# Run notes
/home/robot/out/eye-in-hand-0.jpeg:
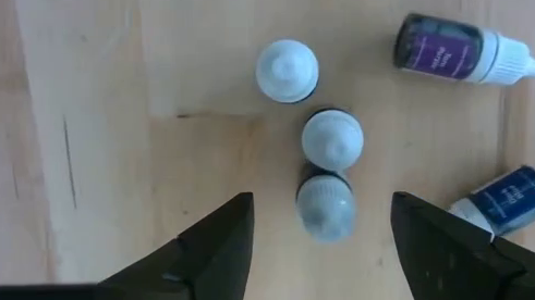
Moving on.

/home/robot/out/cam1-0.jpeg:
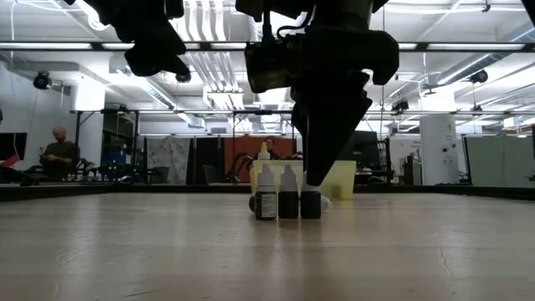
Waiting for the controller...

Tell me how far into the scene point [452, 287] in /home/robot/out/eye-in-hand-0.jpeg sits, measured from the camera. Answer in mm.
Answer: 74 mm.
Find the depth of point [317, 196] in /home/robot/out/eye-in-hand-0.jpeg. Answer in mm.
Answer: 100 mm.
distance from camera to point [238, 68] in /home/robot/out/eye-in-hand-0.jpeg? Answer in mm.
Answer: 133 mm.
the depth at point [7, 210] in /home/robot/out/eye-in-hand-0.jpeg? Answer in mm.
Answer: 151 mm.
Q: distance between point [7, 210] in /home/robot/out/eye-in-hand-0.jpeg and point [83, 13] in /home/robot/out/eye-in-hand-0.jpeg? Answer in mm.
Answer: 85 mm.
